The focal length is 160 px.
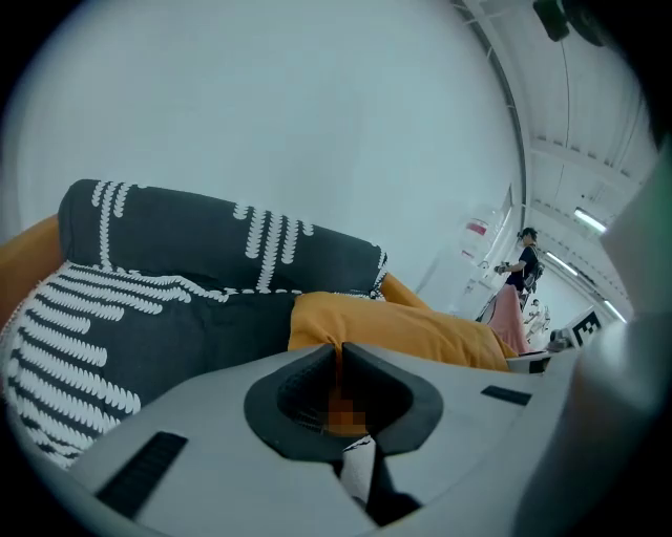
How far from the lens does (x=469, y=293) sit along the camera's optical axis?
1152mm

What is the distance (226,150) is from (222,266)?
0.406 meters

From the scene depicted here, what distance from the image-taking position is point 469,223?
1.080 meters

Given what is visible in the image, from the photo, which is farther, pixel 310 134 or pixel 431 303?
pixel 431 303

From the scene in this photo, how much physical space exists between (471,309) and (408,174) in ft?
5.517

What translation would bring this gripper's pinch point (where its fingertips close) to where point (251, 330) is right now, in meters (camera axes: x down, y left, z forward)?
(0.132, 0.249, 0.297)

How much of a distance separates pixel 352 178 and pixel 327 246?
32.2 cm

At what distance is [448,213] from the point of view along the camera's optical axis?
1.068 m

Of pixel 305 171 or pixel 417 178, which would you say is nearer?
pixel 305 171

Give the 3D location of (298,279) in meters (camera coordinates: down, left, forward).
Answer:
(0.056, 0.156, 0.659)

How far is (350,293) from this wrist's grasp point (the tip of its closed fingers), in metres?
0.701

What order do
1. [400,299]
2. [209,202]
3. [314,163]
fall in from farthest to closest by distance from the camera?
1. [400,299]
2. [314,163]
3. [209,202]

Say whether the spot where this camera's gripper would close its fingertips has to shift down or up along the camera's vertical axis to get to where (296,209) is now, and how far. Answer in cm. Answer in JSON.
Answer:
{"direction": "up", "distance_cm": 28.7}

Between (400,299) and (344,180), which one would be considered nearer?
(344,180)

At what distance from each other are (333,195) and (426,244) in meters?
0.874

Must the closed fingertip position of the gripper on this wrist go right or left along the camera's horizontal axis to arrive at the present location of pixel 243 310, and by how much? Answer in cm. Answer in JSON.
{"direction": "left", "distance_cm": 30.0}

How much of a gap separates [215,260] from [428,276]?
1.555 m

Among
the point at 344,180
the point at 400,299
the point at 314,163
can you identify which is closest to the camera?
the point at 314,163

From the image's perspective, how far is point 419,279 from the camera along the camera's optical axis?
134.2cm

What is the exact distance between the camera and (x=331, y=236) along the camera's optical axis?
703 mm

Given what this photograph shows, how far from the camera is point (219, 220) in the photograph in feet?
1.519

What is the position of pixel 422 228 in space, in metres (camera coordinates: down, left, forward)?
(-0.266, -0.603, 1.012)

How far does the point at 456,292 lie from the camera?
110.6 cm

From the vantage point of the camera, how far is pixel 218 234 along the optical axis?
1.540 ft

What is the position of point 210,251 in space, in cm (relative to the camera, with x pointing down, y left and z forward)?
(-5.2, 43.2, 46.7)

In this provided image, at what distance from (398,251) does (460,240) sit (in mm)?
660

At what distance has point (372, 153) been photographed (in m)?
0.616
